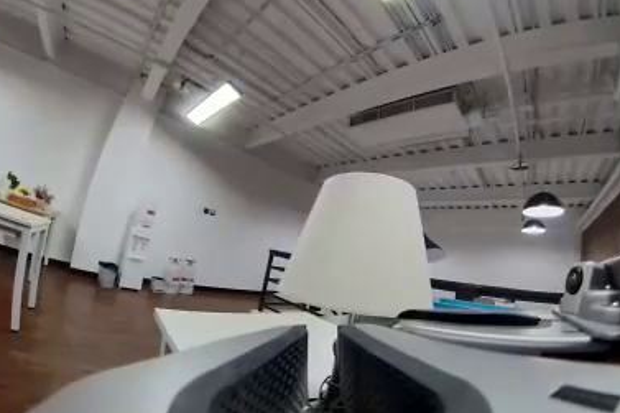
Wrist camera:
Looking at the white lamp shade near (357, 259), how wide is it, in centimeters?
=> 15.1
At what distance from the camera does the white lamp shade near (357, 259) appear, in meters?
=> 0.252
